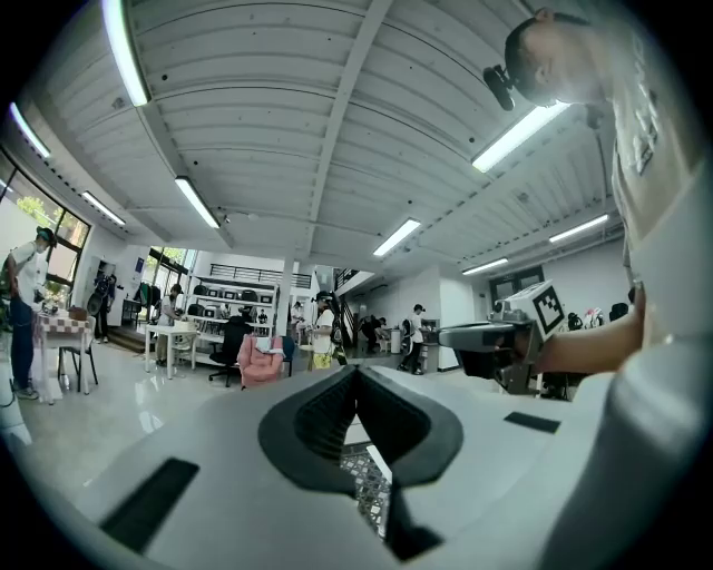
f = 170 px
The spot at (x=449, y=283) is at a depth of 4.288 meters.
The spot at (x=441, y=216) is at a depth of 2.533 meters.
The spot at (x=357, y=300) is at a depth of 5.596 meters.
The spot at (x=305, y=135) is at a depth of 1.336 meters.
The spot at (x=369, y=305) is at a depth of 5.492 meters.
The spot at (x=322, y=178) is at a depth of 1.709 meters.
